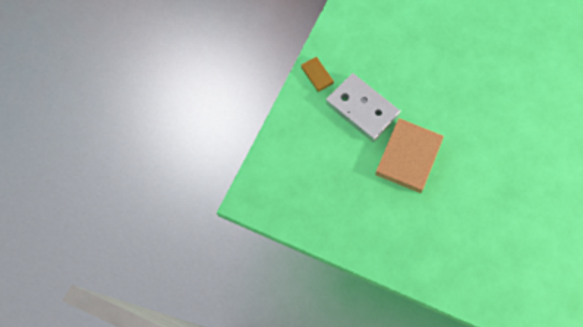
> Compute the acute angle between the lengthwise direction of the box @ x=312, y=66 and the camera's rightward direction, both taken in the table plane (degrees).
About 59 degrees
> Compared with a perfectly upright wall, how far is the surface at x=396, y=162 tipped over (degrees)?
About 90 degrees
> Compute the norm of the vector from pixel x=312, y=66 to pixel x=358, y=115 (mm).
About 141 mm
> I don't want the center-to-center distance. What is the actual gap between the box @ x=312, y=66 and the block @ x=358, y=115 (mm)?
About 18 mm
